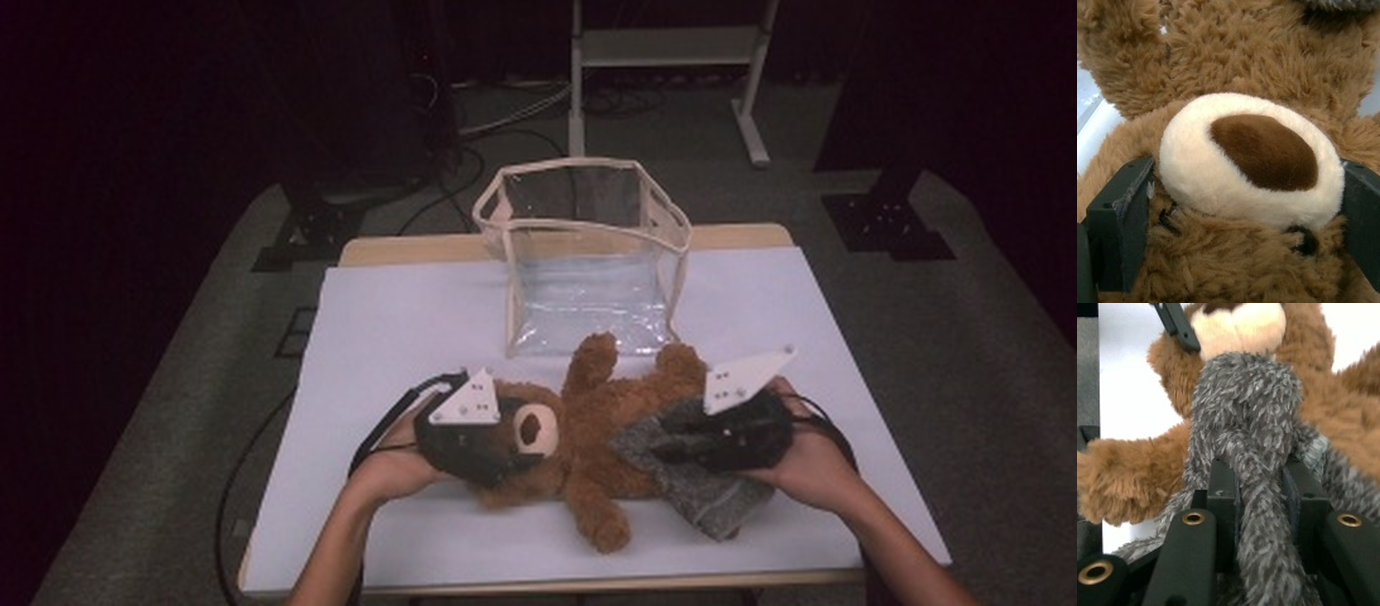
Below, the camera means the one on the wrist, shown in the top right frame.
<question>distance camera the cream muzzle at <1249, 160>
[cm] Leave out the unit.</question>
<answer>9</answer>
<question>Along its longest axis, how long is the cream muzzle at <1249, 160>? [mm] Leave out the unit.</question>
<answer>60</answer>
